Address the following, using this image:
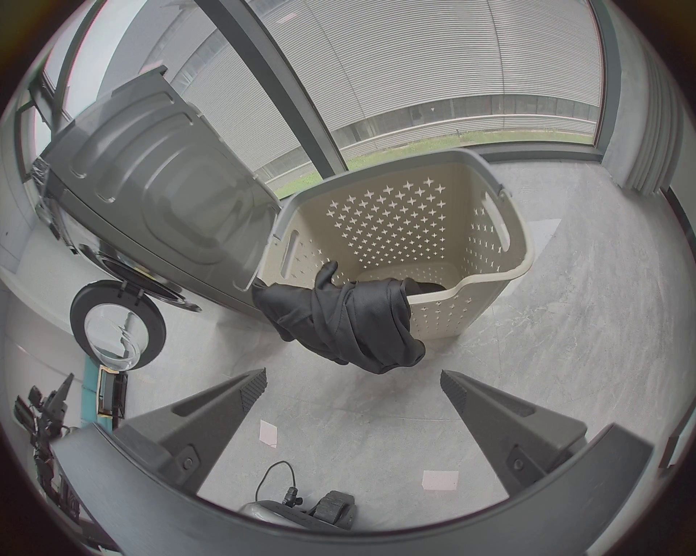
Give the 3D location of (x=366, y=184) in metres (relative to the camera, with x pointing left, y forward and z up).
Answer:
(-0.036, 0.350, 0.186)

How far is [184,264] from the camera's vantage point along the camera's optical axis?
0.319 meters

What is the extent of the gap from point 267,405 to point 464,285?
71.2cm

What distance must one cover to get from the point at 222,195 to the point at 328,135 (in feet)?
1.836

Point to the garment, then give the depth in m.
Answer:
(348,322), 0.221 m

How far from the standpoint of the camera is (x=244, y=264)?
1.539 ft

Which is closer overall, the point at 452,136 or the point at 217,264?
the point at 217,264

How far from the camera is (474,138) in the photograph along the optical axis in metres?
0.647

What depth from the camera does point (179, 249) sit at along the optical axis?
0.309 metres

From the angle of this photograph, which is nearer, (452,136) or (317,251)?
(317,251)

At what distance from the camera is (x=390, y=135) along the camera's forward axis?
0.718 meters

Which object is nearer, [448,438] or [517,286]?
[448,438]

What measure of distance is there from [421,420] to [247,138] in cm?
129.1

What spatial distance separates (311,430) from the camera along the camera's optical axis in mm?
457

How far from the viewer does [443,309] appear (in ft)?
0.787

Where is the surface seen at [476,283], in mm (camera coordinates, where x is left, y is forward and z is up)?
(-127, 163, -6)

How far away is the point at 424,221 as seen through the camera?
1.353 ft

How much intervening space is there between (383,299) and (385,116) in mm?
844
